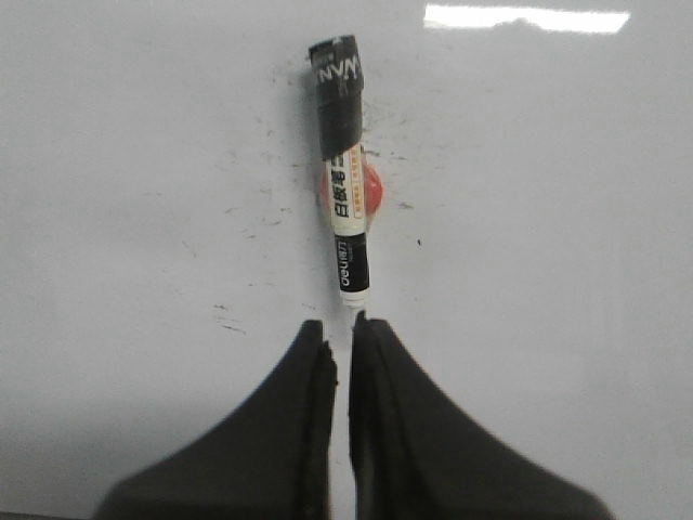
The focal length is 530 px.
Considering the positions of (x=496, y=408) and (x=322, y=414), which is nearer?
(x=322, y=414)

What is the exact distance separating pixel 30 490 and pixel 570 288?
35.6 centimetres

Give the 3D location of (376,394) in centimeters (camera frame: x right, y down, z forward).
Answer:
(0.5, 2.5, 8.4)

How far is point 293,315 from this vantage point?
0.285m

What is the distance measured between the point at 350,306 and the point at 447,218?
64 mm

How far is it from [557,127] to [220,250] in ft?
0.565

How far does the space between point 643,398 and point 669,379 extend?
0.017m

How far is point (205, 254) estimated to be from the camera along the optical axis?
273 millimetres

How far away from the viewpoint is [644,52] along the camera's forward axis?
228mm

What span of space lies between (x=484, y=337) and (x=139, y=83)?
0.212 m

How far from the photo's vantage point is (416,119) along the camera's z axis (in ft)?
0.797

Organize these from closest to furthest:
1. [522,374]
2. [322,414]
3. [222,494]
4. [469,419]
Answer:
[222,494], [469,419], [322,414], [522,374]

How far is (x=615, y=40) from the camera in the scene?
22.7 centimetres

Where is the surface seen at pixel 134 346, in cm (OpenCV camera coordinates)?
(-11.9, 6.1, 29.8)

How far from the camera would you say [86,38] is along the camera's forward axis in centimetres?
23.8

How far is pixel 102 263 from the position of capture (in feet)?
0.917

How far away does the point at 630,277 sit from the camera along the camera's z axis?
0.266 m

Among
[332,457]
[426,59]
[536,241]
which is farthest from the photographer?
[332,457]

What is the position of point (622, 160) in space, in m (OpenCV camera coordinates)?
(0.126, -0.034, 0.245)

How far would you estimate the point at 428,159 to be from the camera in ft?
0.818

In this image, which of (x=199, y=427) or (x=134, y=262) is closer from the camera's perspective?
(x=134, y=262)

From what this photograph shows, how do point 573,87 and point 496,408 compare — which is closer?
point 573,87

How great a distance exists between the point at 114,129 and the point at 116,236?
0.181ft
